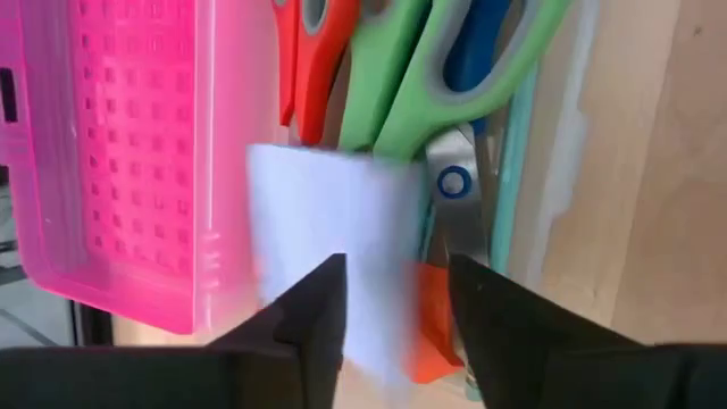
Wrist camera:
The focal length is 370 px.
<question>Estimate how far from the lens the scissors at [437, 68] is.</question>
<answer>Somewhere near 0.101 meters.</answer>
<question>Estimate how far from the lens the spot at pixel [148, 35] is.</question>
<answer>Somewhere near 0.190 meters.</answer>
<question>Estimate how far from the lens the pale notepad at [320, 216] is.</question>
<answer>Somewhere near 0.127 meters.</answer>
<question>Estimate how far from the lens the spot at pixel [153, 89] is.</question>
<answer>Somewhere near 0.195 meters.</answer>
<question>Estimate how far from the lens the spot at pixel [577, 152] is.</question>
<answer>Somewhere near 0.118 meters.</answer>
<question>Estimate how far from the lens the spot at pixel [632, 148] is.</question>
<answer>Somewhere near 0.111 meters.</answer>
